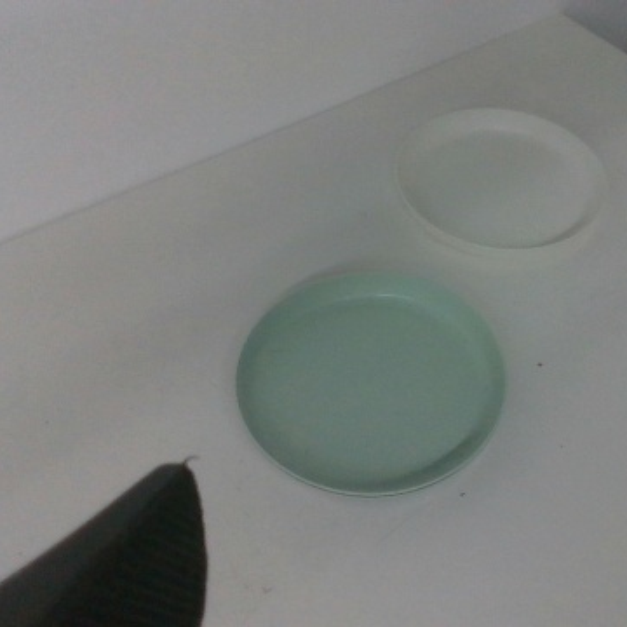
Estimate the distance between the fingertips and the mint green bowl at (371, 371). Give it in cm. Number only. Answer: 45
